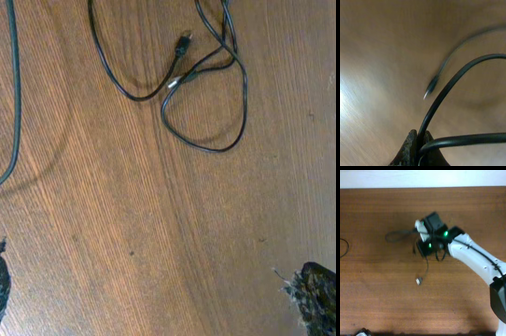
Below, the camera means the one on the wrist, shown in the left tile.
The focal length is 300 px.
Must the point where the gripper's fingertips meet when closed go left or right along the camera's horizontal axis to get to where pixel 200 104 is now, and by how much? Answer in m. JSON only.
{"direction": "right", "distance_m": 0.035}

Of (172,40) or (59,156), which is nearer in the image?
(59,156)

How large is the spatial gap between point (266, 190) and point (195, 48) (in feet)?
0.590

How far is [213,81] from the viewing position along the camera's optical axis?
30.5cm

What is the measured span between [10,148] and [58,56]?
0.081m

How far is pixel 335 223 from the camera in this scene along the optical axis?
428 mm

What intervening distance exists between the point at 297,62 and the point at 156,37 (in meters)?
0.183

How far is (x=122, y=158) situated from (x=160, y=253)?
10.4 cm

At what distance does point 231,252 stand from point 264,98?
17.6cm

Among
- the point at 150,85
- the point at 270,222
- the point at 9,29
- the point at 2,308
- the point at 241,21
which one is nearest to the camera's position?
the point at 2,308

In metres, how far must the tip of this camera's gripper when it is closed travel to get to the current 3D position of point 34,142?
0.180

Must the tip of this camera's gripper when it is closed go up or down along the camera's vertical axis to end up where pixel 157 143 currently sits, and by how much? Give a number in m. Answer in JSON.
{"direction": "up", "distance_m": 0.057}

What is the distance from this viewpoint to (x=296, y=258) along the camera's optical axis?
1.304 feet

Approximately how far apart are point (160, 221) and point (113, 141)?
0.300 ft

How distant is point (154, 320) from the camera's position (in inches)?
12.05

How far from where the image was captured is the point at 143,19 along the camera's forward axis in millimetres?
263

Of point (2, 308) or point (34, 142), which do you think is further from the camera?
point (34, 142)

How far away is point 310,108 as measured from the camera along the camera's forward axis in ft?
1.233

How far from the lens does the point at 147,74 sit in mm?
271

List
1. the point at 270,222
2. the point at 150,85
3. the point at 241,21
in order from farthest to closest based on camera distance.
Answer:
the point at 270,222 → the point at 241,21 → the point at 150,85

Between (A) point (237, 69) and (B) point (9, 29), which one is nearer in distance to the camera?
(B) point (9, 29)

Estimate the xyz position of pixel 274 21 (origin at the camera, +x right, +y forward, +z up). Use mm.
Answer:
(115, 332, 160)

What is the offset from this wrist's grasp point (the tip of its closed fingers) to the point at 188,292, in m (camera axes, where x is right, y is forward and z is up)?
(0.025, 0.226, -0.098)

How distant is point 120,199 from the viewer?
27.3 cm

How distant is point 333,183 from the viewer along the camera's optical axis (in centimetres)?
41.5

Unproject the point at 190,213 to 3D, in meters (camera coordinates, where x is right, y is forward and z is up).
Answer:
(0.023, 0.311, -0.046)

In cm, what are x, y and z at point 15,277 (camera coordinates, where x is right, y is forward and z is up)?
(-12.3, 23.9, -8.8)
